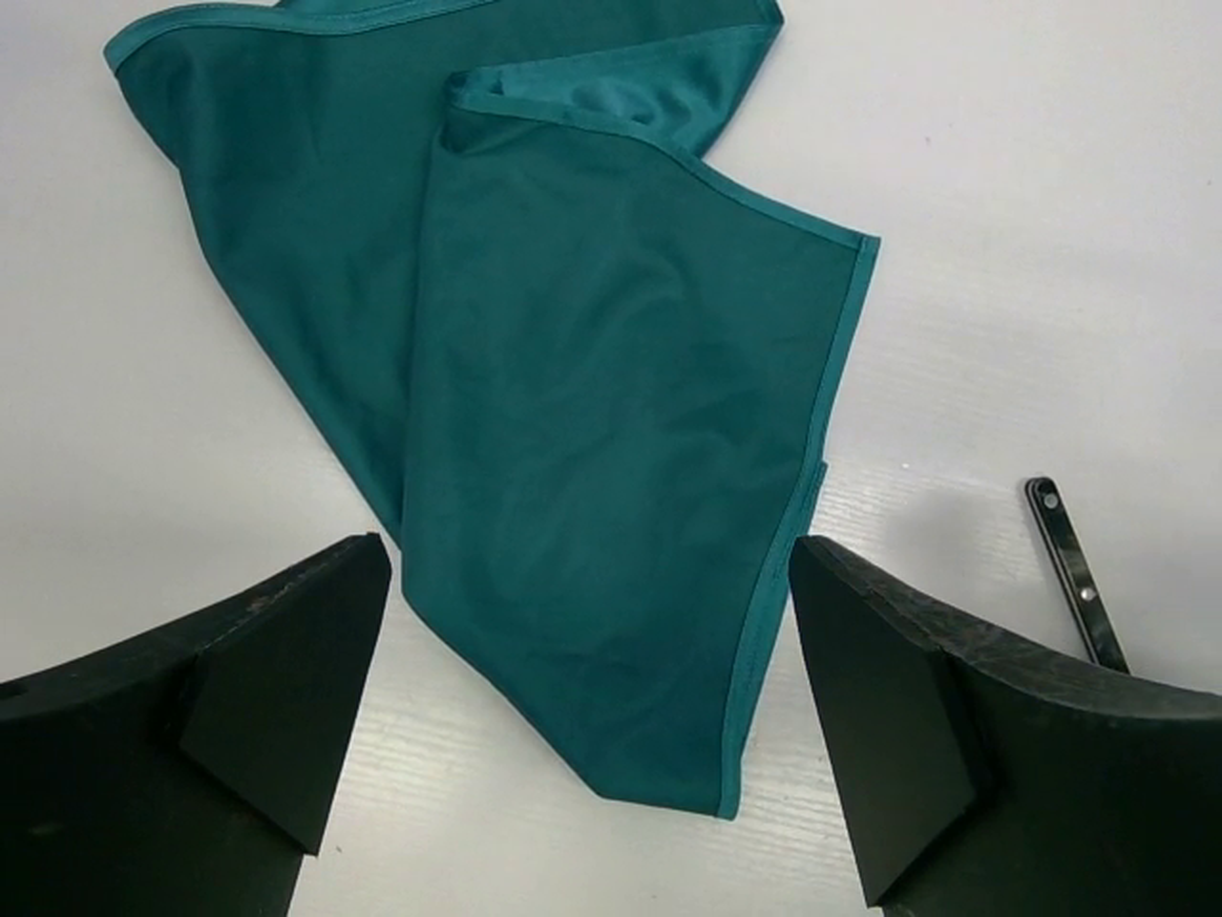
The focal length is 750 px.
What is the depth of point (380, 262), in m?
0.34
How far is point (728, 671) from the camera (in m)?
0.34
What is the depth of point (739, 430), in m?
0.35
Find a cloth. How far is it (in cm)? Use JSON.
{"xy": [562, 344], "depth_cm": 34.3}
